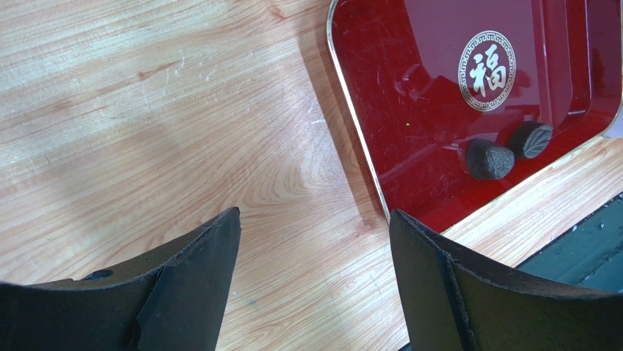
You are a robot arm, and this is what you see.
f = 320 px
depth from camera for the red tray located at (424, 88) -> 20.9 centimeters
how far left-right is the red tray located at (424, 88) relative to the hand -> right: 7.2 centimeters
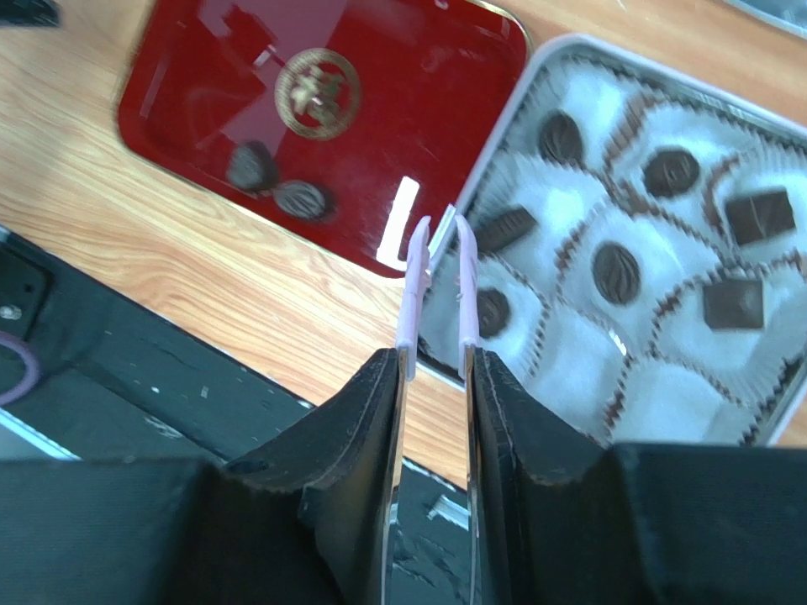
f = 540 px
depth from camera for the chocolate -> 29.0 centimeters
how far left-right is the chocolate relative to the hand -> right: 9.9 centimeters
